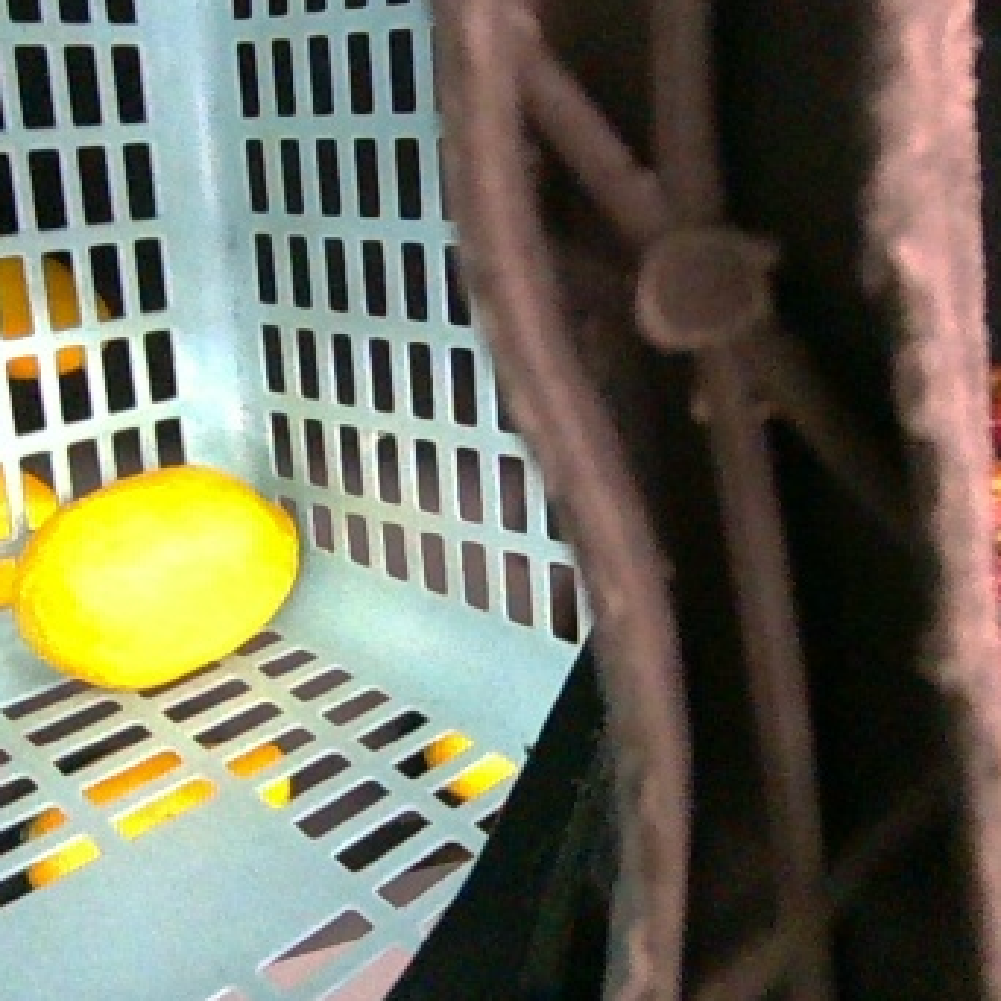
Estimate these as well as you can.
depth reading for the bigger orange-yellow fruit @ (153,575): 12.6 in.
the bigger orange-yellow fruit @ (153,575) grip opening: 3.1 in.
